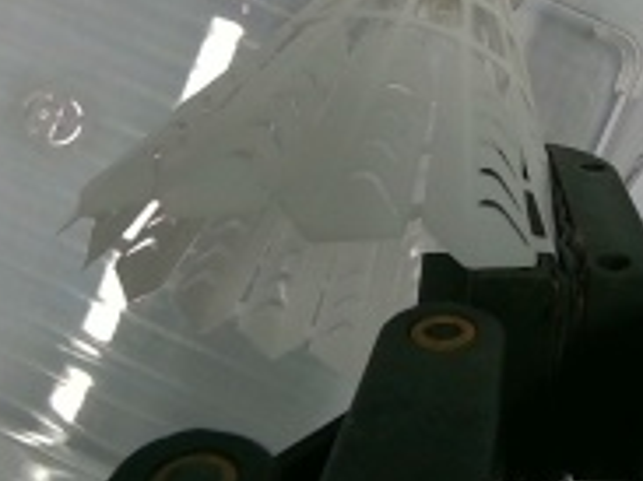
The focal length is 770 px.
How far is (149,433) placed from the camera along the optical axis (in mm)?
202

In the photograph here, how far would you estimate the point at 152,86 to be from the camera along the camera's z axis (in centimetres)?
19.5

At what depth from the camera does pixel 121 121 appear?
0.20m

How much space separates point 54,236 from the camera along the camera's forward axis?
20.3cm

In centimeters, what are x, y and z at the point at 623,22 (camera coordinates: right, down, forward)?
(7.3, -5.3, 17.3)

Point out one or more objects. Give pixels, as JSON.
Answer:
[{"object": "shuttlecock", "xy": [370, 142]}]

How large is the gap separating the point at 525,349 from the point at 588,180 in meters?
0.03

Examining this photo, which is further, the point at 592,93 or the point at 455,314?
the point at 592,93

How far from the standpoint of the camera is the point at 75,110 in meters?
0.20

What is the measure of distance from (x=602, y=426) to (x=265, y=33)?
137 millimetres

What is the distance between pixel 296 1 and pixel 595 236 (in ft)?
0.40

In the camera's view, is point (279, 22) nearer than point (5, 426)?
Yes

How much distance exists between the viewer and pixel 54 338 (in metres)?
0.20

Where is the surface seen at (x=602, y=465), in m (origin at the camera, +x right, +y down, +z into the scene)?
(0.031, 0.025, 0.081)

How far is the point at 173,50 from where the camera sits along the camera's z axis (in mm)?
194

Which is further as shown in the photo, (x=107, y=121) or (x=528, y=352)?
(x=107, y=121)

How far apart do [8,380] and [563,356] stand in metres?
0.16

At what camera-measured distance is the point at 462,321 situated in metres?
0.08
